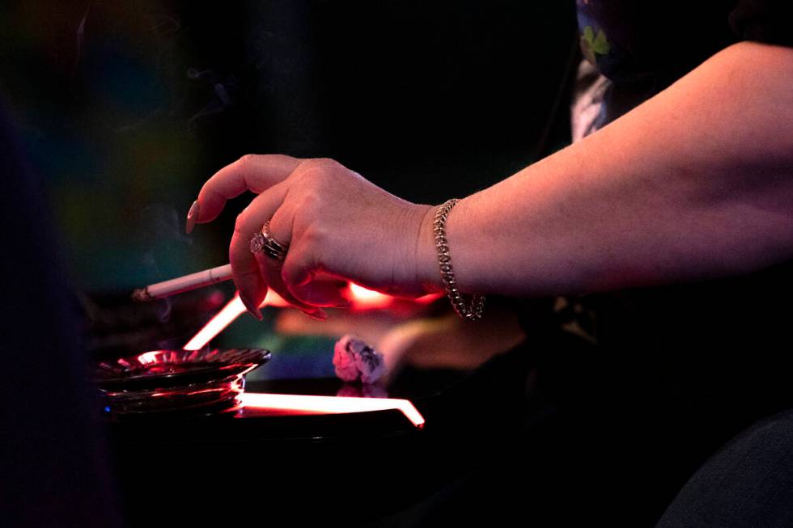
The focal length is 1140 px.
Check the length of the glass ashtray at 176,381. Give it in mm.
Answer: I'd say 101 mm.
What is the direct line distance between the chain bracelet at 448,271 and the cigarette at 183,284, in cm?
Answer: Somewhere around 19.0 cm.
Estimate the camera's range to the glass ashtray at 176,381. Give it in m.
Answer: Approximately 0.654 m.
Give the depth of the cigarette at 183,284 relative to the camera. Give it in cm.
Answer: That's 74.2 cm.
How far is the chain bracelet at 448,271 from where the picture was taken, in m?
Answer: About 0.655 m.
